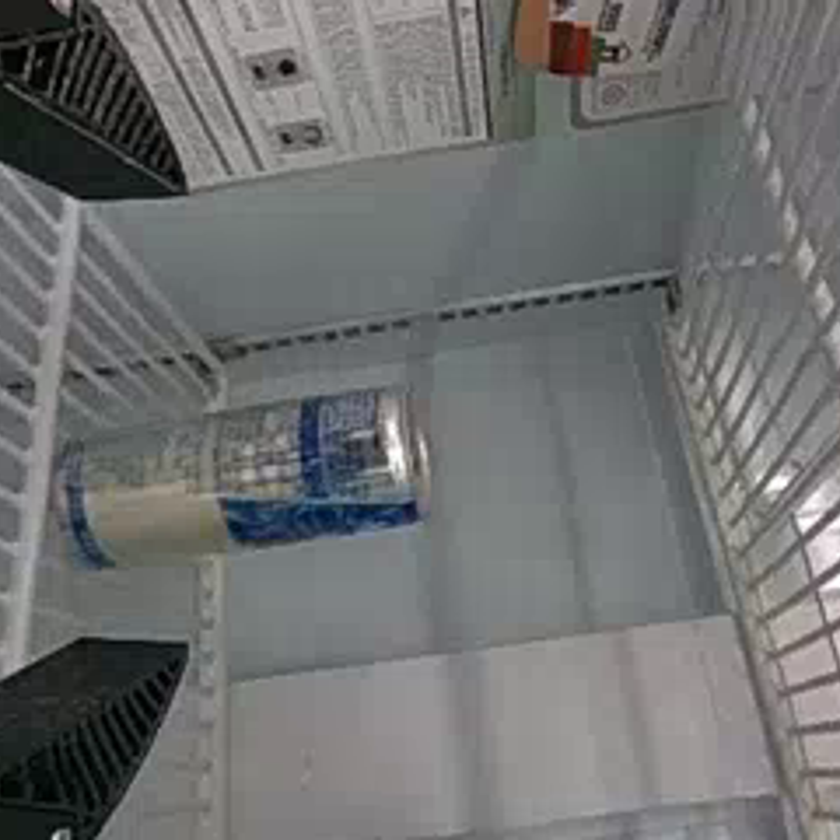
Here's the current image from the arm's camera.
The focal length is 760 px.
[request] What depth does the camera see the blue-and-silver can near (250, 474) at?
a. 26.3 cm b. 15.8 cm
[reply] a
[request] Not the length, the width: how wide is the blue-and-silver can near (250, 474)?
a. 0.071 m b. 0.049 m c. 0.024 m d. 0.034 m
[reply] b
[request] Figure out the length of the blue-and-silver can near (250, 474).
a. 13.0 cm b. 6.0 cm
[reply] a
